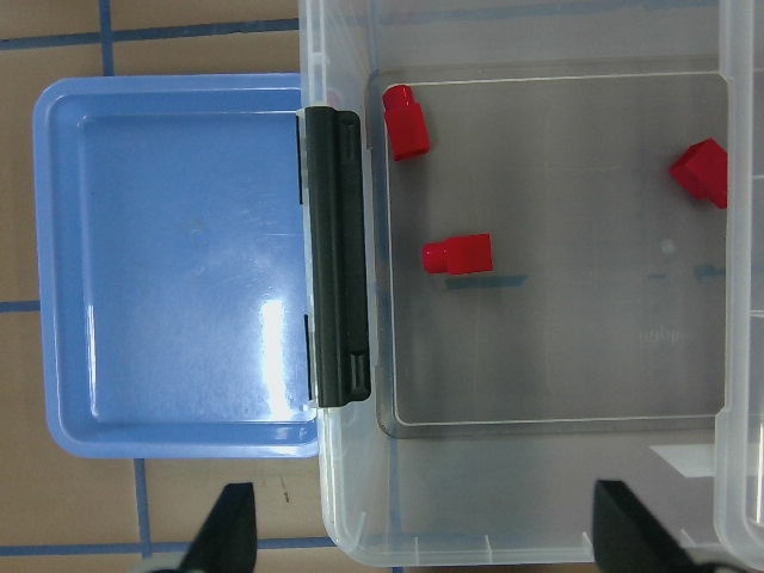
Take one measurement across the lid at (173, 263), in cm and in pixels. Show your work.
Actual size ~ 33.4 cm
Opposite edges: (165, 77), (182, 455)
Apparent size = sqrt((182 - 165)**2 + (455 - 77)**2) = 378 px
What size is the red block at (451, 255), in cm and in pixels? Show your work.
Actual size ~ 5.8 cm
Opposite edges: (422, 259), (491, 251)
Apparent size = sqrt((491 - 422)**2 + (259 - 251)**2) = 69 px
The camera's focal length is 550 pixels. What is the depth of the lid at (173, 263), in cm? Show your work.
Distance = focal length * actual size / apparent size = 550 * 33.4 / 378 = 48.6 cm
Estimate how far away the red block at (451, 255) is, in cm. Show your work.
Distance = focal length * actual size / apparent size = 550 * 5.8 / 69 = 46.2 cm
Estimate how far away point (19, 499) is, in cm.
52.8
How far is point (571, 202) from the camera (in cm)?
49.3
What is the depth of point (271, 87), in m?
0.477
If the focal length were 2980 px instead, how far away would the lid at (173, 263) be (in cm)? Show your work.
Distance = focal length * actual size / apparent size = 2980 * 33.4 / 378 = 263.3 cm
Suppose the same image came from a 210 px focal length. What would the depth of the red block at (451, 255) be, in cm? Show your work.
Distance = focal length * actual size / apparent size = 210 * 5.8 / 69 = 17.7 cm
